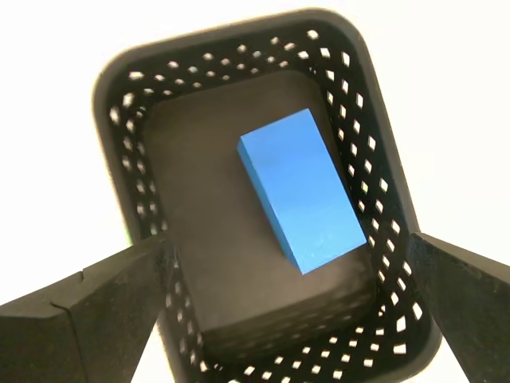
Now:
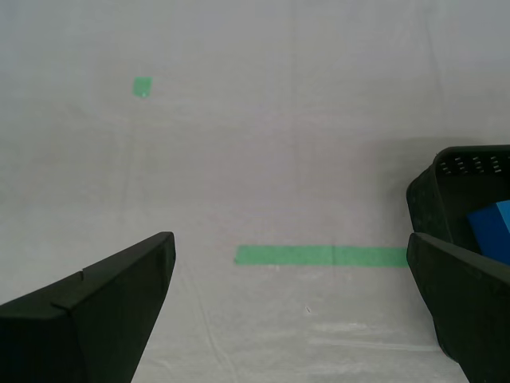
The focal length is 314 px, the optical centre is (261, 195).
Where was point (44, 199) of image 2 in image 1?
out of view
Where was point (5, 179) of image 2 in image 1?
out of view
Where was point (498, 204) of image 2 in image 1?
[242, 138]
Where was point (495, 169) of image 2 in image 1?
[274, 63]
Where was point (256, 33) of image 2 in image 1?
out of view
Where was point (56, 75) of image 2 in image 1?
out of view
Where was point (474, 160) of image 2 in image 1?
[211, 60]
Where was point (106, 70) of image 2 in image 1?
out of view
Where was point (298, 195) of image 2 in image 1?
out of view
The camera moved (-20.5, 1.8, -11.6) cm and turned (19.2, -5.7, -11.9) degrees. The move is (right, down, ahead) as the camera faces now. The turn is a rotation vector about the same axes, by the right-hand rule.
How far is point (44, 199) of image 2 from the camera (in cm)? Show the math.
In image 1: out of view, so can't triangulate
Estimated depth ≈ 30.3 cm
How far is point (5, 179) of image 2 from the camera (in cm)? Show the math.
In image 1: out of view, so can't triangulate
Estimated depth ≈ 30.8 cm
